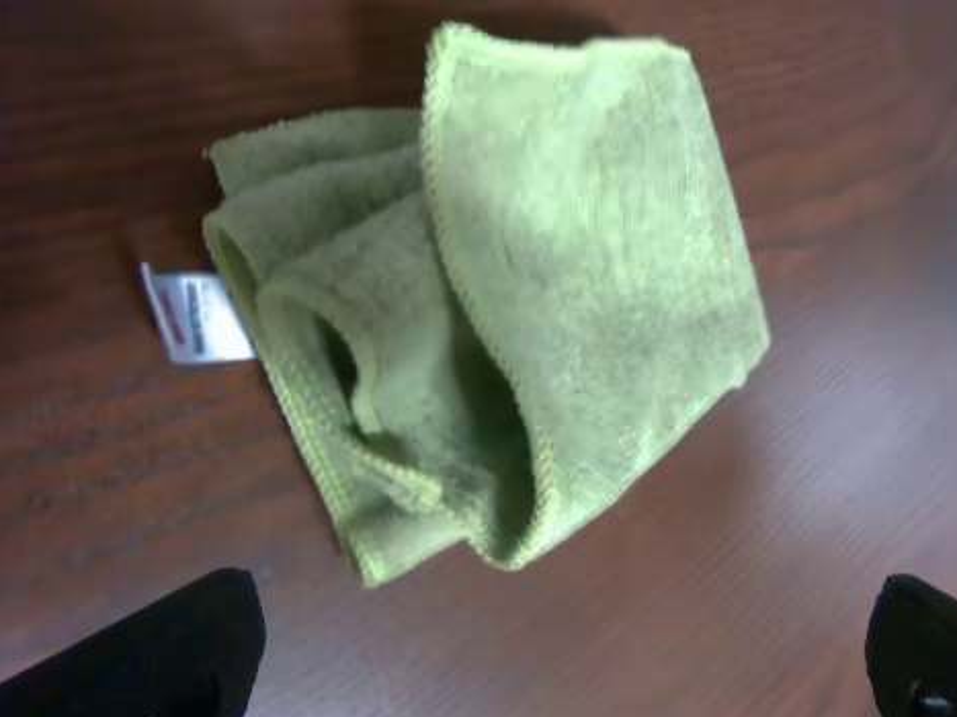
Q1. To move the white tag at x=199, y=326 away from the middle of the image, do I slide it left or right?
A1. left

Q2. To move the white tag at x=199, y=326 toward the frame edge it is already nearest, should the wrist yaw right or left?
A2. right

